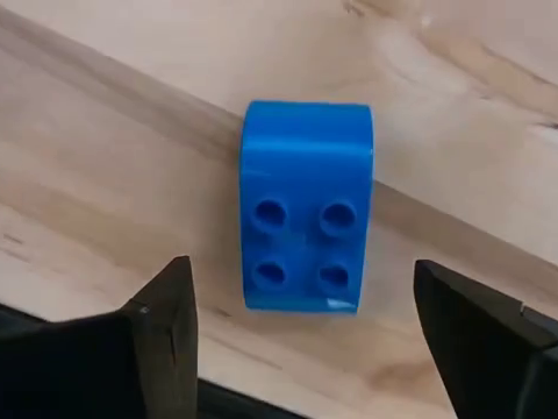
- In this image, is the surface at (40, 54) over 5.7 inches away from the camera?
= No.
- Which is closer to the camera if you compare the surface at (272, 150) and the surface at (534, 262)?
= surface at (272, 150)
- depth check: the surface at (183, 382) beyond the surface at (444, 224)?
= No.
